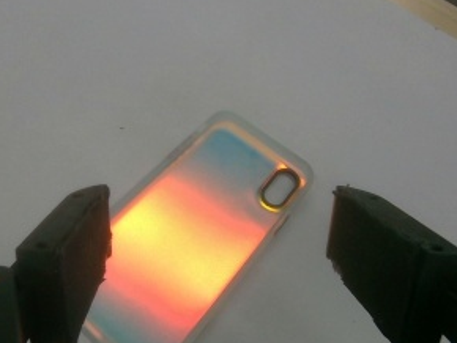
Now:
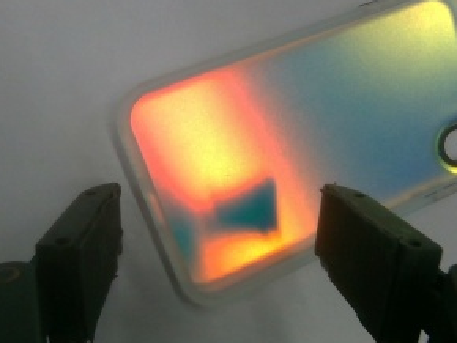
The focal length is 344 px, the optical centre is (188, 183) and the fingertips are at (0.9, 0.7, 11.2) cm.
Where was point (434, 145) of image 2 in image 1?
[259, 201]
